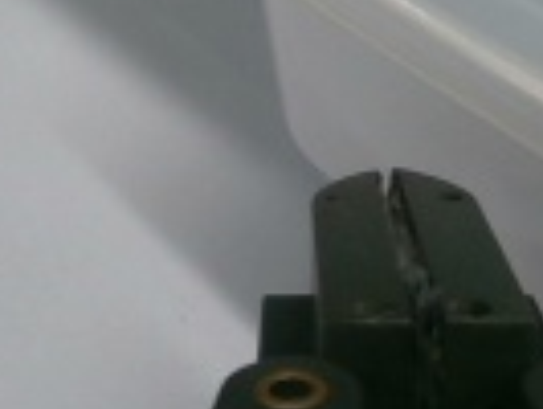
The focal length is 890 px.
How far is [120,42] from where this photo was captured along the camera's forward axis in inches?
9.10

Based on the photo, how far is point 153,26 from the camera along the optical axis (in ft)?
0.768

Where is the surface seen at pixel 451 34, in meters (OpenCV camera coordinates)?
(0.021, -0.020, 0.103)

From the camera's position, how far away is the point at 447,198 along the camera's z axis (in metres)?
0.111

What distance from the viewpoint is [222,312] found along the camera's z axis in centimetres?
18.0

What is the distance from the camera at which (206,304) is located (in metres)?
0.181

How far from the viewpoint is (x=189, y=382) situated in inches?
6.75

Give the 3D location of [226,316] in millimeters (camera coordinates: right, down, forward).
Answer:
(-9, 22, 179)

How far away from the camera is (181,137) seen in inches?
8.25

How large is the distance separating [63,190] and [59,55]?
4.5 centimetres

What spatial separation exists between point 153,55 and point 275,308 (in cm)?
14.7

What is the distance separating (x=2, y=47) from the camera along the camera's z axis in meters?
0.235

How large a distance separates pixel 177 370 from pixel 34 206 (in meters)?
0.055

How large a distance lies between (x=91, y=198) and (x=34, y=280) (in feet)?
0.076

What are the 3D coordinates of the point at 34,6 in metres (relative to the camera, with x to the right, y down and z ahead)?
(-0.064, -0.054, 0.244)

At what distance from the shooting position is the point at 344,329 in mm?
79
